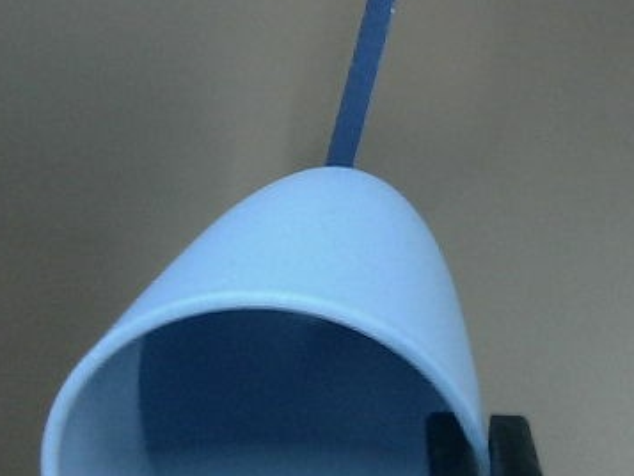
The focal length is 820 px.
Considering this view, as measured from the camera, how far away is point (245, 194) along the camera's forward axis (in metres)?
0.283

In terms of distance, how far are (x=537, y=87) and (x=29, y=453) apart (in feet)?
0.704

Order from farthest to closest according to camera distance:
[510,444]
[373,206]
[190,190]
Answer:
[190,190] → [373,206] → [510,444]

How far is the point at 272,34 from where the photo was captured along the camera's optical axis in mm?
276

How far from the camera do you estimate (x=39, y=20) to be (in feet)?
0.861

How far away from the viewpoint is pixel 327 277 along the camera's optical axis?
145 millimetres

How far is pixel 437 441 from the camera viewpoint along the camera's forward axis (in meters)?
0.149

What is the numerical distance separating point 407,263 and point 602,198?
164 millimetres

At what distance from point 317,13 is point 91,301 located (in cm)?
12.1

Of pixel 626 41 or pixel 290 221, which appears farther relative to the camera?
pixel 626 41

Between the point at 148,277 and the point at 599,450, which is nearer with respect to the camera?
the point at 148,277

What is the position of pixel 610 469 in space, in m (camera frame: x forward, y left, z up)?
(0.330, -0.118, -0.094)

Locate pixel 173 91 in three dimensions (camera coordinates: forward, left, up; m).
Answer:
(0.273, 0.047, 0.048)

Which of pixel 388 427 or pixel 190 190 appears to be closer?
pixel 388 427

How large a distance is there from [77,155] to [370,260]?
145 mm

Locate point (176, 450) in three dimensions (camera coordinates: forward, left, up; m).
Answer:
(0.197, 0.031, -0.048)

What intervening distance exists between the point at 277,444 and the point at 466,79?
150mm

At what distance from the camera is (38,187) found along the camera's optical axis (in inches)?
10.69

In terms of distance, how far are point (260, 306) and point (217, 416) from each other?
0.076 m

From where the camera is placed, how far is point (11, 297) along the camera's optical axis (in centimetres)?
27.6

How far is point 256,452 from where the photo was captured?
203 mm

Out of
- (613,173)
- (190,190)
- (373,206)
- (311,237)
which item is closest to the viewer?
(311,237)

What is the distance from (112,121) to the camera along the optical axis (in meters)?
0.272
